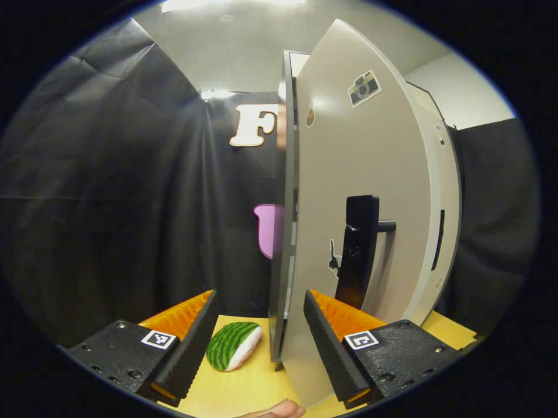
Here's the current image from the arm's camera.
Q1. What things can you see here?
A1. There's a pale door or panel with a black handle and stickers, a green striped object, a letter F, a pink shape, dark sheeting and two gripper fingers with orange parts.

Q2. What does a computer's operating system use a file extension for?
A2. Identifying the file's type

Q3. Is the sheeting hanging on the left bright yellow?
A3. No, it's black.

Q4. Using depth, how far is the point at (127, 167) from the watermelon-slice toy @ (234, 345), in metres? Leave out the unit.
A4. 0.673

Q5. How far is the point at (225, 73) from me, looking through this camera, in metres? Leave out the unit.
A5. 0.770

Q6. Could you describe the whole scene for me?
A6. A gripper with black and orange fingers reaches toward a tall, pale door or panel with a black handle and a few stickers on it. A green striped object with a white part rests on a yellow surface to the left. Dark sheeting hangs behind, with a letter F and a pink shape in front of it.

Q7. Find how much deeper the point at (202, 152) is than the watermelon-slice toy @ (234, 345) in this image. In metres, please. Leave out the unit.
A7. 0.475

